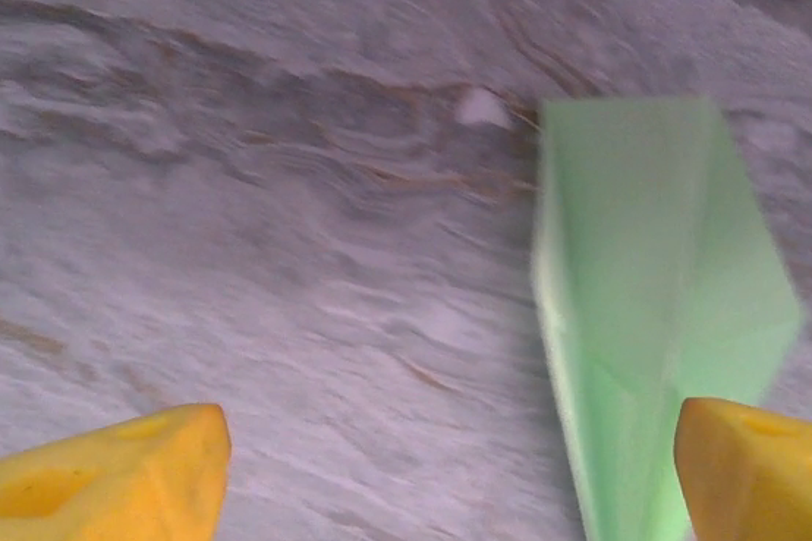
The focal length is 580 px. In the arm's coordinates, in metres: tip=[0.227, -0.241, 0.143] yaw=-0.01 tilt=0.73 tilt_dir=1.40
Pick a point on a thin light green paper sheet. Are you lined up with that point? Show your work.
Thin light green paper sheet: at (663, 289)
Going straight down, the gripper lands at: (400, 402)
Error right in the picture: about 0.106 m
Error up in the picture: about 0.043 m
Picture right, in the arm's axes = (cos(yaw), sin(yaw)) = (cos(-0.01), sin(-0.01)) = (1.000, -0.010)
Picture up, in the arm's axes = (-sin(yaw), cos(yaw)) = (0.010, 1.000)
Move = error right * picture right + error up * picture up = 0.106 * (1.000, -0.010) + 0.043 * (0.010, 1.000) = (0.106, 0.042) m
Goal = tip + move = (0.227, -0.241) + (0.106, 0.042) = (0.333, -0.199) m
Length of the move = sqrt(0.106^2 + 0.042^2) = 0.114 m
Lined up (within 0.02 m)? 0.114 >= 0.02, so no
